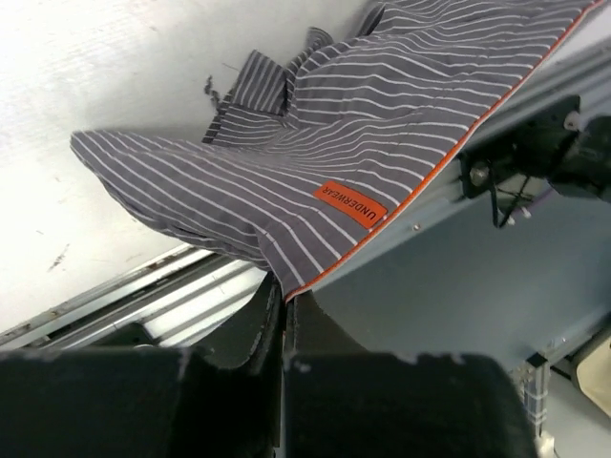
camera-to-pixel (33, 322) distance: 0.330 m
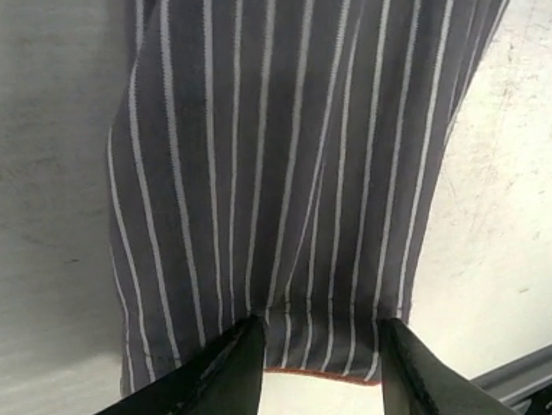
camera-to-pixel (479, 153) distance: 0.174 m
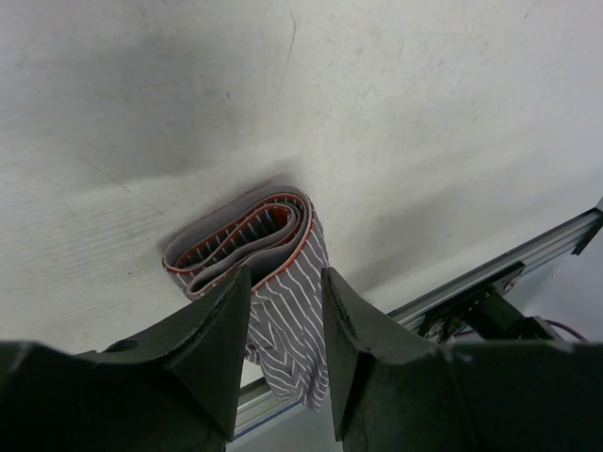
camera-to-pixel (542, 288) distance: 0.735 m
